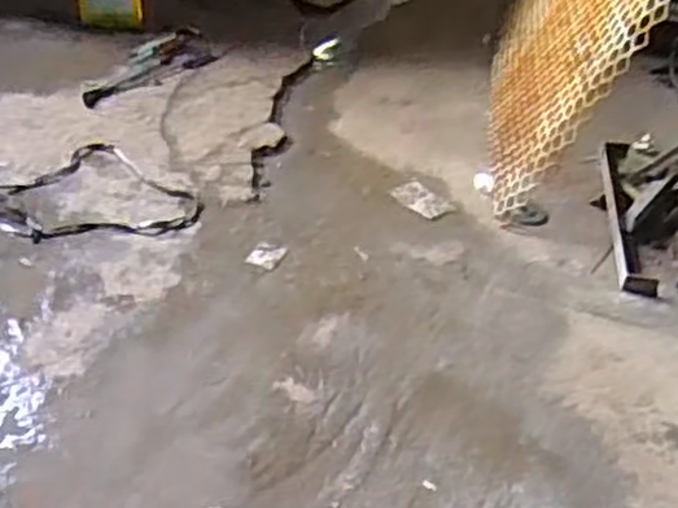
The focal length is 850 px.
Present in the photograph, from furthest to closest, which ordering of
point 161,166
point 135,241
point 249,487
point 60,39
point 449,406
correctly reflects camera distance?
point 60,39
point 161,166
point 135,241
point 449,406
point 249,487

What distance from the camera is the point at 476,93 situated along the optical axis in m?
2.273

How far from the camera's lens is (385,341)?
1.333 metres

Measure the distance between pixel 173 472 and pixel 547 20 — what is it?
4.679 feet

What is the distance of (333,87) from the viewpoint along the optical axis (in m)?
2.200

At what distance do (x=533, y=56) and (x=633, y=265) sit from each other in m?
0.626

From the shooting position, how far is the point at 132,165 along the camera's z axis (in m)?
1.692

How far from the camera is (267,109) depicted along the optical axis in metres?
2.032

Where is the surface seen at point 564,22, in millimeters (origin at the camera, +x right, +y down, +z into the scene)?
(500, -513, 1878)

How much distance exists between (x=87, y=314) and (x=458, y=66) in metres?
1.402

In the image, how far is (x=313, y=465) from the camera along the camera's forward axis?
111.6 centimetres

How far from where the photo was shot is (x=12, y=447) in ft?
3.570

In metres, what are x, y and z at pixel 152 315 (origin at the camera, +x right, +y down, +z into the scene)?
(-0.288, 0.095, 1.324)

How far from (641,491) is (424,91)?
1.366 meters

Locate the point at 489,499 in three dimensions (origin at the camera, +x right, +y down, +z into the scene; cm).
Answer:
(19.4, 31.8, 109.8)

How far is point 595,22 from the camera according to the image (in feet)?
5.505

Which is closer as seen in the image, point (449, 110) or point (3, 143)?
point (3, 143)

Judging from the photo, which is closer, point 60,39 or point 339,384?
point 339,384

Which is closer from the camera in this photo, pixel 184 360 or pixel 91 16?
pixel 184 360

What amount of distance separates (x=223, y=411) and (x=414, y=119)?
1.110 metres

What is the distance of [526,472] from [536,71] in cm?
103.7

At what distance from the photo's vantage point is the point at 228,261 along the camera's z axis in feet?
4.797

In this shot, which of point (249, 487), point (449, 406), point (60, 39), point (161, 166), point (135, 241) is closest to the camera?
point (249, 487)
